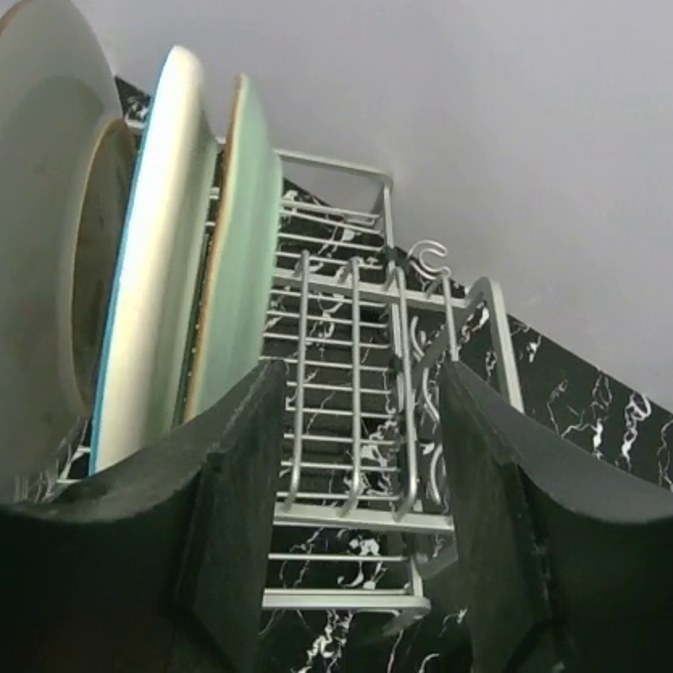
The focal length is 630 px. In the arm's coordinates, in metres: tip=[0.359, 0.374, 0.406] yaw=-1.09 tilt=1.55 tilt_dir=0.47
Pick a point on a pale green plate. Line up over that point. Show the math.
Pale green plate: at (241, 260)
Spot straight below the gripper: (216, 659)
Offset right in the image ≈ -0.031 m (measured in the arm's xy plane; from this camera angle, the point appears right of the landing spot)
Offset up in the image ≈ 0.064 m
Image right, in the arm's axes = (cos(yaw), sin(yaw)) = (cos(-1.09), sin(-1.09)) = (0.462, -0.887)
Image up, in the arm's axes = (-sin(yaw), cos(yaw)) = (0.887, 0.462)
Move = offset right · image right + offset up · image up = -0.031 · (0.462, -0.887) + 0.064 · (0.887, 0.462) = (0.042, 0.057) m
New position = tip + move = (0.359, 0.374) + (0.042, 0.057) = (0.401, 0.431) m
Distance to move = √(0.042² + 0.057²) = 0.071 m
Lined up before moving (within 0.02 m)? 0.071 ≥ 0.02, so no
